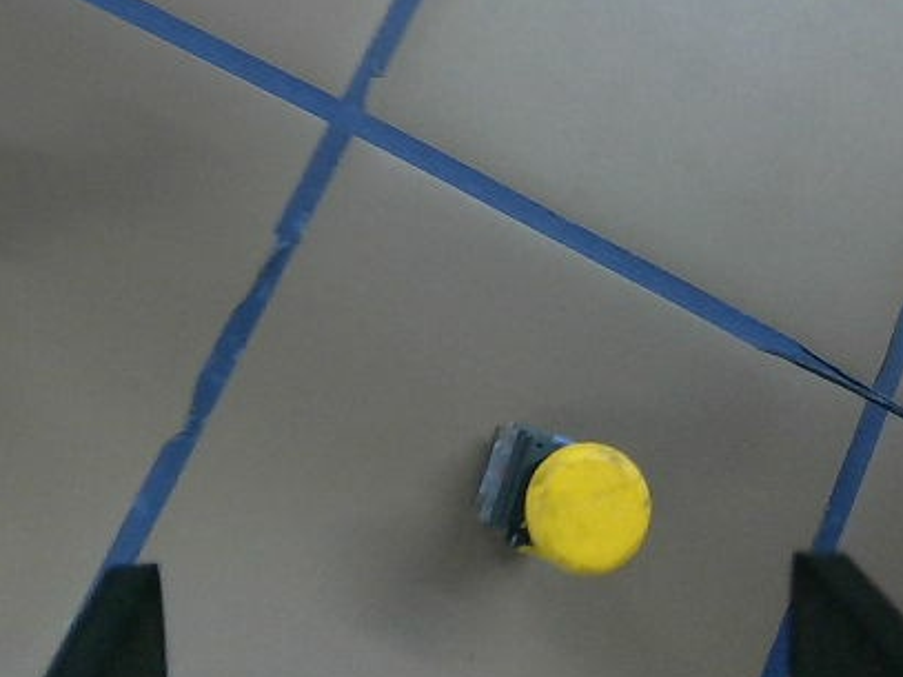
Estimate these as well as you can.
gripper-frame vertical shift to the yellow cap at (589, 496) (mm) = down 42
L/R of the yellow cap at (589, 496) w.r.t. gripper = right
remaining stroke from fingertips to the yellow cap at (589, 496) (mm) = 139
